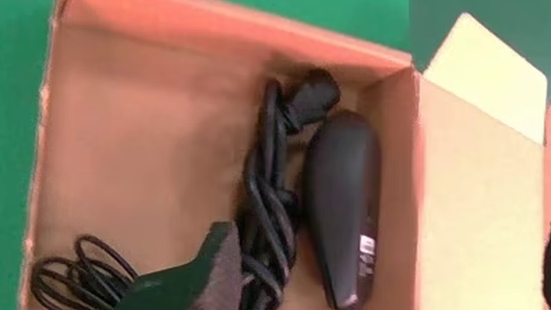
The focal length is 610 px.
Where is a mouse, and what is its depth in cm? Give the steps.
Location: (343, 210)
Edges: (335, 308), (344, 112)
Size in the image = √((344 − 335)² + (308 − 112)²) = 196 px
Physical size ≈ 10.3 cm
Distance from the camera = focal length × physical size ÷ size in the image = 610 × 10.3 ÷ 196 = 32.1 cm
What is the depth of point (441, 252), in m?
0.380
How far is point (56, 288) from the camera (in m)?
0.264
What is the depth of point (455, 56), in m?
0.362
